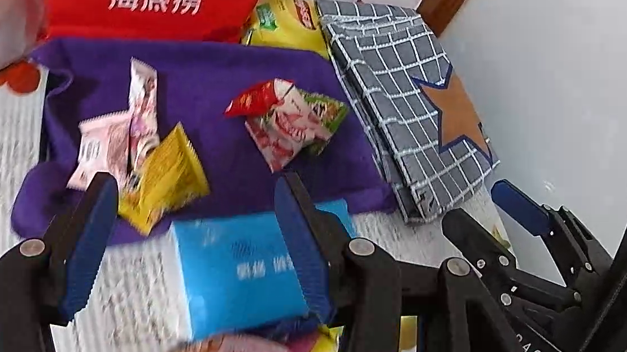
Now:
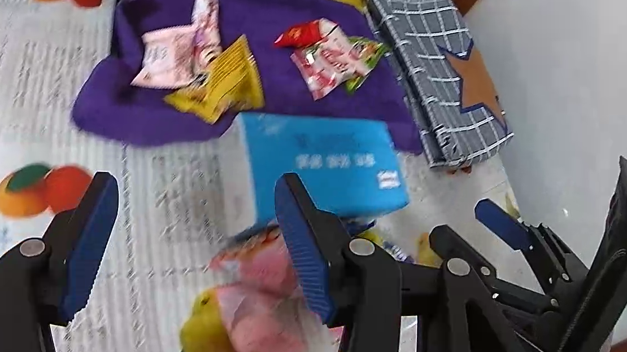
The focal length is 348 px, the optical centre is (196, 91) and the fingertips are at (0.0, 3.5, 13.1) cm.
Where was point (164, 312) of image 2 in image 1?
out of view
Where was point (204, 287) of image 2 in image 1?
out of view
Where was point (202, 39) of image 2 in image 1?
[138, 128]
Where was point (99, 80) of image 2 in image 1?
[32, 188]
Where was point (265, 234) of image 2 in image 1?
[207, 343]
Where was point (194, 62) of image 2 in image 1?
[131, 156]
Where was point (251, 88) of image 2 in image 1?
[194, 178]
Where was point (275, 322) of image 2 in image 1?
out of view
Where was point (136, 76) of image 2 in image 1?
[72, 176]
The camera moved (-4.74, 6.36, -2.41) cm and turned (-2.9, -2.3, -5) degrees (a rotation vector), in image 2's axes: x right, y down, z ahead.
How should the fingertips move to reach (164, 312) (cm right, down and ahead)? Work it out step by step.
In image 1: out of view, so can't triangulate
Depth ≈ 21.0 cm
Right of the camera ≈ -2.3 cm
Down from the camera ≈ 15.7 cm
From the fingertips = (right, down, depth) − fingertips = (-2.3, 15.7, 21.0) − (0.0, 3.5, 13.1) = (-2.3, 12.2, 7.9) cm
If I closed now, would that point be between the fingertips? no
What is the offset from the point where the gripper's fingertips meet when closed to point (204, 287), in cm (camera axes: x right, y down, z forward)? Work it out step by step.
In image 1: out of view, so can't triangulate
Depth ≈ 22.8 cm
Right of the camera ≈ 0.6 cm
Down from the camera ≈ 14.5 cm
From the fingertips = (right, down, depth) − fingertips = (0.6, 14.5, 22.8) − (0.0, 3.5, 13.1) = (0.6, 11.0, 9.7) cm
If I closed now, would that point be between the fingertips? no
